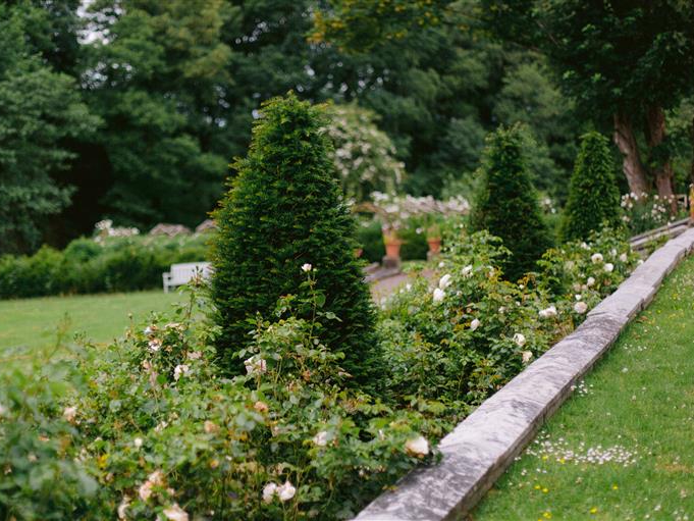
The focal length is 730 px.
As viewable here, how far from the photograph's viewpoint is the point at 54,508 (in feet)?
8.40

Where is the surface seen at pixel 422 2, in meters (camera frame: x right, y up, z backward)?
(1.84, 6.29, -17.76)

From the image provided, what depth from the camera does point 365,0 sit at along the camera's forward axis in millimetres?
17864

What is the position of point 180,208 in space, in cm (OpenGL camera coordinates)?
(-800, 250, -3472)

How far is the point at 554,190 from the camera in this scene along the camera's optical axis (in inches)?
1010

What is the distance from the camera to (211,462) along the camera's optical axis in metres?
2.76

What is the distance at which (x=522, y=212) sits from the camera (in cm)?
807

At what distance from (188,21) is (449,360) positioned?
2972 cm

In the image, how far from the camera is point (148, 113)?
3013cm

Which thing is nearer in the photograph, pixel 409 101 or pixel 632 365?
pixel 632 365

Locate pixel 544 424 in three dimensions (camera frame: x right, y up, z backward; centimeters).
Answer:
(111, -92, -411)

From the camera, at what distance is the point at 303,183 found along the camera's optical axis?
14.5 ft

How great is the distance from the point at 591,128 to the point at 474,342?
1705 cm

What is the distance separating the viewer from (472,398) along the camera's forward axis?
4.79 m

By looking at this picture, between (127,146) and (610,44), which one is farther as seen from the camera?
(127,146)

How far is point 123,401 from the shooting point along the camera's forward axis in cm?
360

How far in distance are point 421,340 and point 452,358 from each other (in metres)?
0.46

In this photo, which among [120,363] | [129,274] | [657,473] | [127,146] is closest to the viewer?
[657,473]

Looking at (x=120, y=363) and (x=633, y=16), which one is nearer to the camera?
(x=120, y=363)

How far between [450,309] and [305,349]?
2311mm

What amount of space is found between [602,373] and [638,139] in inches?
727

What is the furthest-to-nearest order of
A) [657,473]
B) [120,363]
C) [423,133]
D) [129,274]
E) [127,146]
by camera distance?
[423,133], [127,146], [129,274], [120,363], [657,473]

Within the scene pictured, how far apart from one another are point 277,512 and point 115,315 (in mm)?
10650
